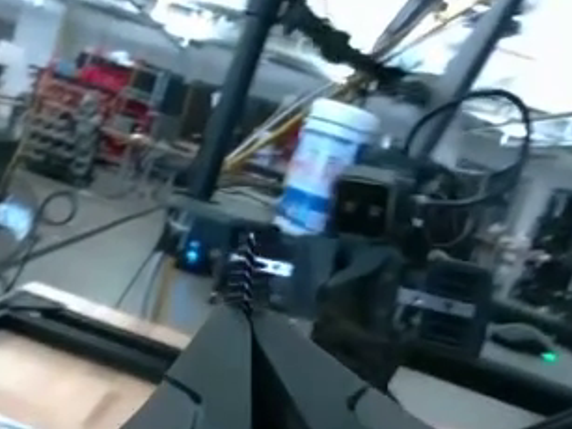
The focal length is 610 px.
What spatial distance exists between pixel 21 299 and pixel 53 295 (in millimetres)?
65

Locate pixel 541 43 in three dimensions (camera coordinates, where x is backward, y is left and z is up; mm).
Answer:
(-4378, -1701, 1152)

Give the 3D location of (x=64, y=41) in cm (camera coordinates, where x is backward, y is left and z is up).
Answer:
(-469.9, 179.3, 139.7)

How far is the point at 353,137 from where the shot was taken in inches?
36.25

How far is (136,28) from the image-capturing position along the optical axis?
472.4cm

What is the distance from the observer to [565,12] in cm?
430.9

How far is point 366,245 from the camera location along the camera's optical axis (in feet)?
1.418

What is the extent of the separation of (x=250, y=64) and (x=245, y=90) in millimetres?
44

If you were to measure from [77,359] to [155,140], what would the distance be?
432.7 centimetres

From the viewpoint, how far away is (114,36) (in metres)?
4.725

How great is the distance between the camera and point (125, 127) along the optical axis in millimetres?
4756

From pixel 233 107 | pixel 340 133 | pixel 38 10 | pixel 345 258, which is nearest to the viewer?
pixel 345 258

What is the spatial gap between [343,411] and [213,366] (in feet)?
0.062

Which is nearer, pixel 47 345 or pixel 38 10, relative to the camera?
pixel 47 345

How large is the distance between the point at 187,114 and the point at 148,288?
12.508 ft

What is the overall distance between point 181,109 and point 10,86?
1358mm

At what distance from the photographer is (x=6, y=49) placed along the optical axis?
4462mm

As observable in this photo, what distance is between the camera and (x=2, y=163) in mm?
3574

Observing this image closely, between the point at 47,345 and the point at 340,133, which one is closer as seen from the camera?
the point at 47,345

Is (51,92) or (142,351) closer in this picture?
(142,351)

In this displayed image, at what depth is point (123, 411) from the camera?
0.528 m

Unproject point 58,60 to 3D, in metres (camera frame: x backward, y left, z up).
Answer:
(-4.675, 1.832, 1.242)

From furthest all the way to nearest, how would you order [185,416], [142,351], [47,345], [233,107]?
[233,107] > [142,351] > [47,345] > [185,416]
